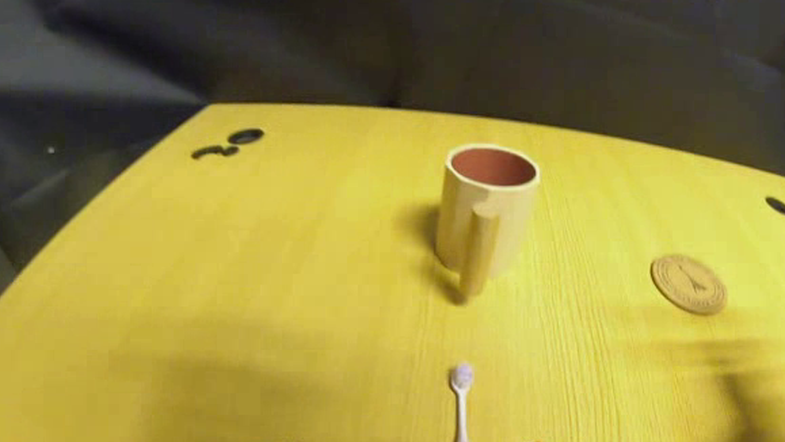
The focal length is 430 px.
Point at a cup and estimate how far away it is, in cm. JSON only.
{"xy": [487, 172], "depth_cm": 37.6}
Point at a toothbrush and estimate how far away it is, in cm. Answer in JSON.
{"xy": [463, 369], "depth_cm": 29.1}
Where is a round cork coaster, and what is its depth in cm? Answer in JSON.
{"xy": [686, 281], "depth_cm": 37.3}
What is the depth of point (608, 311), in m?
0.343
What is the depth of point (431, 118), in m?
0.646
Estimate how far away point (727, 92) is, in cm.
50.0
